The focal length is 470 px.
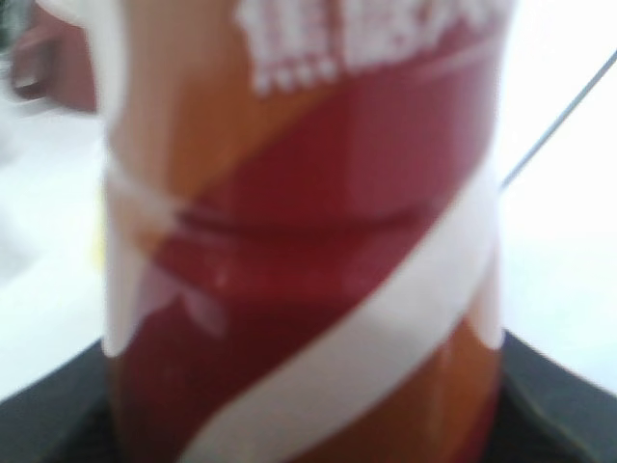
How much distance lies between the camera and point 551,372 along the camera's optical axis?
7.8 cm

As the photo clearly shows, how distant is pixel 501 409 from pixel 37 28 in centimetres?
45.0

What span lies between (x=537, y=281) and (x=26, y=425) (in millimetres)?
427

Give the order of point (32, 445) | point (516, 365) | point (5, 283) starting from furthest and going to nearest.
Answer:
point (5, 283)
point (516, 365)
point (32, 445)

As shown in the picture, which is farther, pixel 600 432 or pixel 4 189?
pixel 4 189

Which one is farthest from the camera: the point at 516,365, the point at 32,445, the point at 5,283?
the point at 5,283

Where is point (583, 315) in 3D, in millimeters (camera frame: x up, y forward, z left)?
(-87, 406, -232)

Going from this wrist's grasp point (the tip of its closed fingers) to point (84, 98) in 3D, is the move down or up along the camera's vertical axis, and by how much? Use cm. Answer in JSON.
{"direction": "up", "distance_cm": 12.9}

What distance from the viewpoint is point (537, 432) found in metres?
0.06

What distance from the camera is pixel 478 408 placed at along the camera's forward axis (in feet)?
0.26

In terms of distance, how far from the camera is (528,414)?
6.5 cm

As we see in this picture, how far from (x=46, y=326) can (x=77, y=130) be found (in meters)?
0.20

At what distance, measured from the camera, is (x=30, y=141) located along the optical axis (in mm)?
422

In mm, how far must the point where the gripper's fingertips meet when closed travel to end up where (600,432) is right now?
72

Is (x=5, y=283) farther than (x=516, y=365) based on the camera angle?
Yes

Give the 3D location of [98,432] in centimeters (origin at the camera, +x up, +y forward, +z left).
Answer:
(-2.9, 6.4, 2.8)

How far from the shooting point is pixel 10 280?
0.33 m

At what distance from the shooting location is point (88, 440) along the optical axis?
6.1cm

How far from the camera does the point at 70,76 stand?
0.41m

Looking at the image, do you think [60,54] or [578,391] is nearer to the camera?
[578,391]

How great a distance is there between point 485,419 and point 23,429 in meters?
0.07

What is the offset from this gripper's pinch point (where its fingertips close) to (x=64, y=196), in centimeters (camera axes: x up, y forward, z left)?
(4.0, 26.5, 19.9)

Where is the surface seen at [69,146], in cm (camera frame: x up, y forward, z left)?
(6.1, 42.5, 21.5)

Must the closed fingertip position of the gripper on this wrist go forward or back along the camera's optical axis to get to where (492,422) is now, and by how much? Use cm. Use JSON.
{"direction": "back", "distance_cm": 4.7}

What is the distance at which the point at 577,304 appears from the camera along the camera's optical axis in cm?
40.9

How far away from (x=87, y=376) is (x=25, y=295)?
0.30 meters
